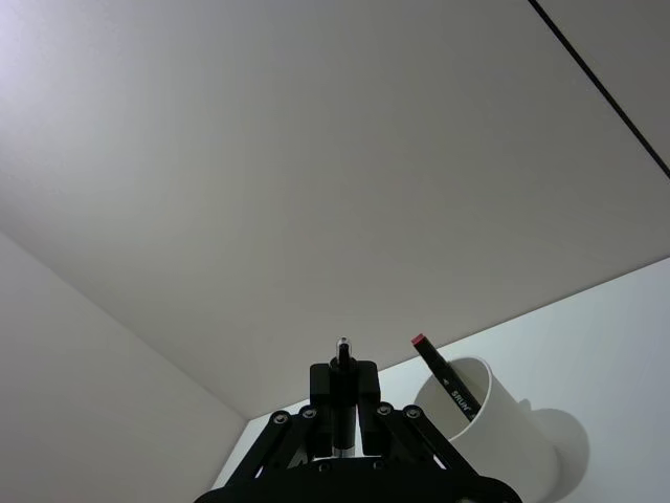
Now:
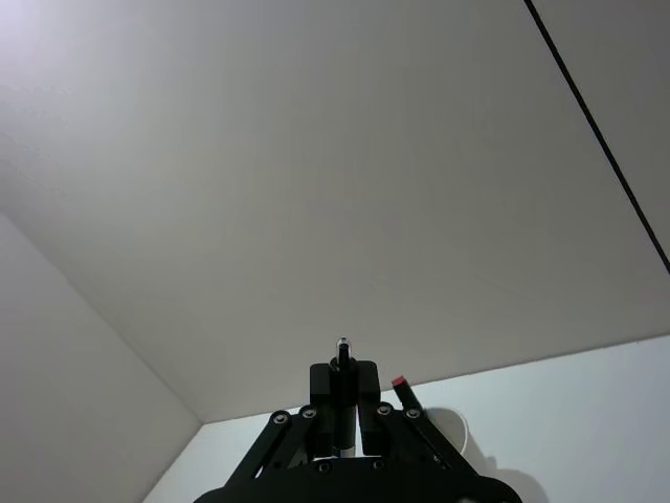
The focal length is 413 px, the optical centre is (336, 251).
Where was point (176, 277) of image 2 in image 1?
[195, 280]
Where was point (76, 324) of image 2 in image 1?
[111, 342]
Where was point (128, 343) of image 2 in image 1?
[163, 353]
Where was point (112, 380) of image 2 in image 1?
[154, 391]
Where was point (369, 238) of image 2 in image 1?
[371, 207]
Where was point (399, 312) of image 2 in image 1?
[414, 276]
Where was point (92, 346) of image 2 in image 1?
[130, 361]
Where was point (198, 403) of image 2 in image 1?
[239, 401]
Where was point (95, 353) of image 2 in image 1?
[134, 367]
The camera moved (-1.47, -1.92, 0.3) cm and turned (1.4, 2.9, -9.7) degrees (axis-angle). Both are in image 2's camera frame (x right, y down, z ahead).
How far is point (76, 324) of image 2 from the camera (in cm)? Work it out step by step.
Same point in image 1: (111, 342)
Lens distortion: small
Without the rotation = (111, 342) rotated by (-1.4, -2.9, 9.7) degrees = (68, 313)
Disparity in y = 313 - 324 = -11 px
Pixels from centre = 313 - 251 = 62 px
Depth = (focal length · move down - pixels from centre · move ahead) / disparity = (413 · (-1.92) - 62 · 0.3) / (-11) = (-792.96 - 18.6) / (-11) = -811.56 / (-11) = 73.8 cm
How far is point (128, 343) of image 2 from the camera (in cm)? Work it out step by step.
Same point in image 1: (163, 353)
Lens distortion: small
Without the rotation = (163, 353) rotated by (-1.4, -2.9, 9.7) degrees = (121, 333)
Disparity in y = 333 - 343 = -10 px
Pixels from centre = 333 - 251 = 82 px
Depth = (focal length · move down - pixels from centre · move ahead) / disparity = (413 · (-1.92) - 82 · 0.3) / (-10) = (-792.96 - 24.6) / (-10) = -817.56 / (-10) = 81.8 cm
